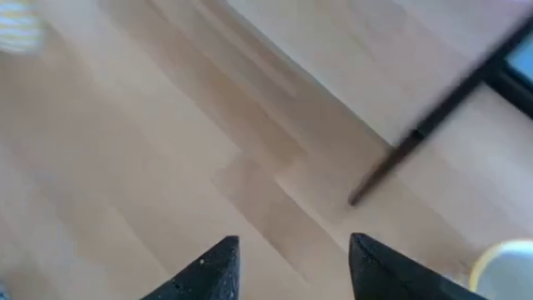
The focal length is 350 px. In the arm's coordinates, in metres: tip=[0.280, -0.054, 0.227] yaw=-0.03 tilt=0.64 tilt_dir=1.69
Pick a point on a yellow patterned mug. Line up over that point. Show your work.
Yellow patterned mug: pixel (2, 25)
Going straight down, the gripper lands at: (299, 279)
Error right in the picture ≈ -0.308 m
Error up in the picture ≈ 0.261 m
Picture right, in the arm's axes = (cos(yaw), sin(yaw)) = (cos(-0.03), sin(-0.03)) = (1.000, -0.030)
Picture up, in the arm's axes = (-sin(yaw), cos(yaw)) = (0.030, 1.000)
Move = error right · picture right + error up · picture up = -0.308 · (1.000, -0.030) + 0.261 · (0.030, 1.000) = (-0.300, 0.270) m
Target = tip + move = (0.280, -0.054) + (-0.300, 0.270) = (-0.020, 0.216) m
Length of the move = √((-0.300)² + 0.270²) = 0.404 m
Lined up before moving (within 0.02 m)? 0.404 ≥ 0.02, so no
